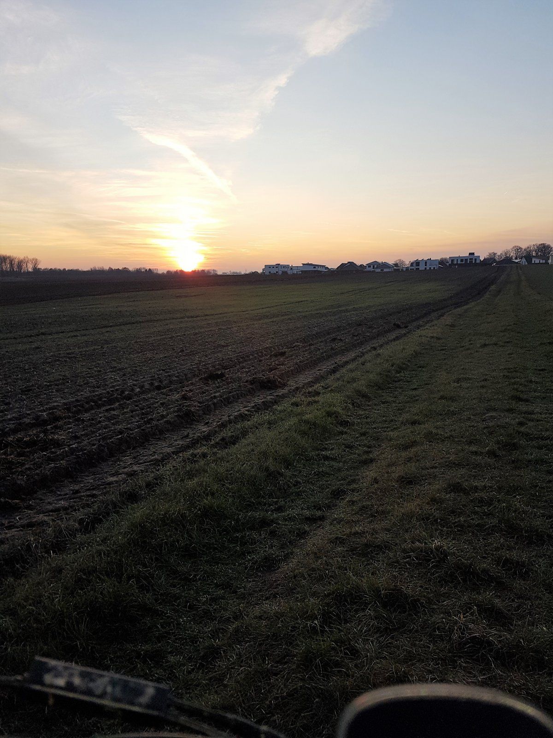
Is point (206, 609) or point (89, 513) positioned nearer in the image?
point (206, 609)

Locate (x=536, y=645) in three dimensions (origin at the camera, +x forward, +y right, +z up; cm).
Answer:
(350, 211, -224)

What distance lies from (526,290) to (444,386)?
154 ft

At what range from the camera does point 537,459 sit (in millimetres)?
7332

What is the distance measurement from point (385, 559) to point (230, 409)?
7.10 m

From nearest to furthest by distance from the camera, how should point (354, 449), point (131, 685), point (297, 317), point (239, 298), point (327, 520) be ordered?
1. point (131, 685)
2. point (327, 520)
3. point (354, 449)
4. point (297, 317)
5. point (239, 298)

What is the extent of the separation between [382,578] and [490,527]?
5.92ft

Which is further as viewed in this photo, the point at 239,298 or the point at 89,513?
the point at 239,298

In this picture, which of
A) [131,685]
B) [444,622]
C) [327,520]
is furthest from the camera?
[327,520]

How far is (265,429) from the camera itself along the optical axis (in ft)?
31.1

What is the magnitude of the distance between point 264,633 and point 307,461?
13.8 feet

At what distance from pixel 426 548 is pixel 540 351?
14.8 metres

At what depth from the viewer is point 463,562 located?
4.59 meters

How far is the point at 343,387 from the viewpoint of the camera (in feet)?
41.8

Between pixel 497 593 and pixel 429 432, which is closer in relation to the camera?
pixel 497 593

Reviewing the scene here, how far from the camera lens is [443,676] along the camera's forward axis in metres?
3.31

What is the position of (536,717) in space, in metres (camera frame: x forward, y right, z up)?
(1.73, 1.04, -1.40)

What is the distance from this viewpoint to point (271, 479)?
281 inches

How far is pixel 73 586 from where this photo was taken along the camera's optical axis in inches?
175

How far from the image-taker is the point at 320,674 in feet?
11.3

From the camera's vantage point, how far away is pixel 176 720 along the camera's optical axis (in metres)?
2.03

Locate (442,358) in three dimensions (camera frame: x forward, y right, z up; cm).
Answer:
(1708, 658, 41)

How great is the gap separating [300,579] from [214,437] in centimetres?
491
